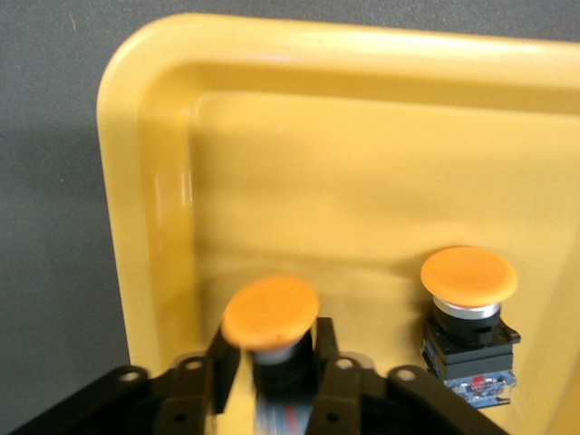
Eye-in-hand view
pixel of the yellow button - (270, 314)
